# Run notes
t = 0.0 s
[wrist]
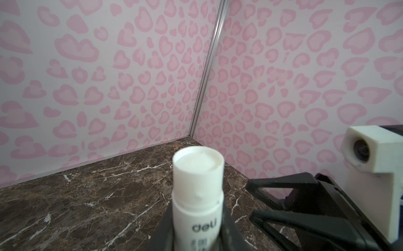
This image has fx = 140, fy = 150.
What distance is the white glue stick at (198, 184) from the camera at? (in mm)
57
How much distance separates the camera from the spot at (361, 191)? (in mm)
139
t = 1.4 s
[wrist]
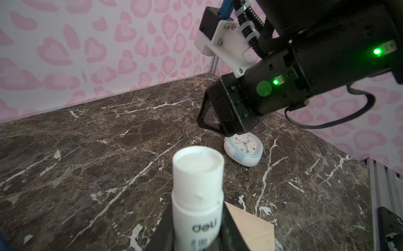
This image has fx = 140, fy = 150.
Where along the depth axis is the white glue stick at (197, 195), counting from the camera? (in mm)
57
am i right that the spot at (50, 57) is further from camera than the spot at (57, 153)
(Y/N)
Y
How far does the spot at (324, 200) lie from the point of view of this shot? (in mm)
337
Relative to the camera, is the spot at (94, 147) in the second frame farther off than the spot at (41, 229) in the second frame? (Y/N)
Y
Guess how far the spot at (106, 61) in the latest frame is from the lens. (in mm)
440
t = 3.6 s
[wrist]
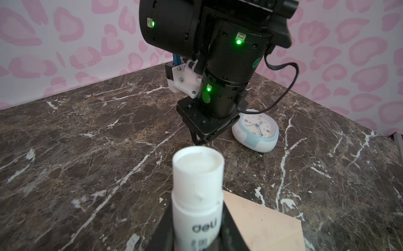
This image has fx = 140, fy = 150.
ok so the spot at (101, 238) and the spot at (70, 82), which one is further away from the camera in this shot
spot at (70, 82)
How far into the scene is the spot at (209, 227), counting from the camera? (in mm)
62
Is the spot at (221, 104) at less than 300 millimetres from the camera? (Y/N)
Y
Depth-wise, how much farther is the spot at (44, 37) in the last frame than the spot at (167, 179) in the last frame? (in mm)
70
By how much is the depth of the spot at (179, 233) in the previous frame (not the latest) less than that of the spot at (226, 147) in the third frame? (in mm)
241
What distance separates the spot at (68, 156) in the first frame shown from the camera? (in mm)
503
